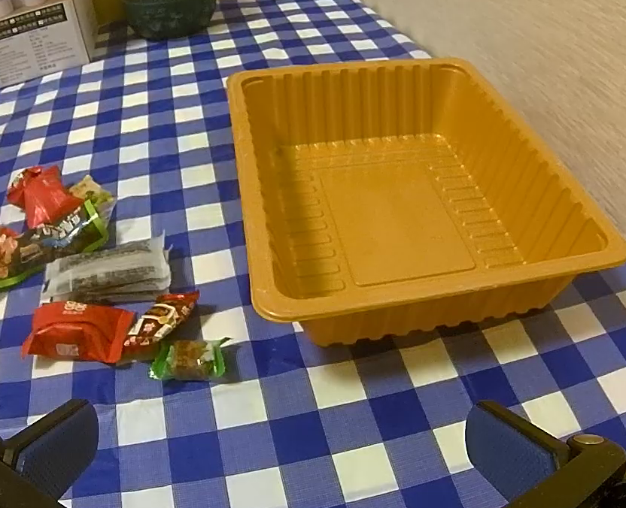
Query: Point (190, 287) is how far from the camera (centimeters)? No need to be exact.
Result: That's 37cm.
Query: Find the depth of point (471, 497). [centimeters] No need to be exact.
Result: That's 25cm.
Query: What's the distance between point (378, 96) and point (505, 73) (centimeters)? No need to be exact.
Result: Looks like 14cm.
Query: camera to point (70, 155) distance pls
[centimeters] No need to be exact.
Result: Around 49cm.
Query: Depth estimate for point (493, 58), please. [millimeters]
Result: It's about 517mm away.
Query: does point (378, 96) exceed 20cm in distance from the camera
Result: yes
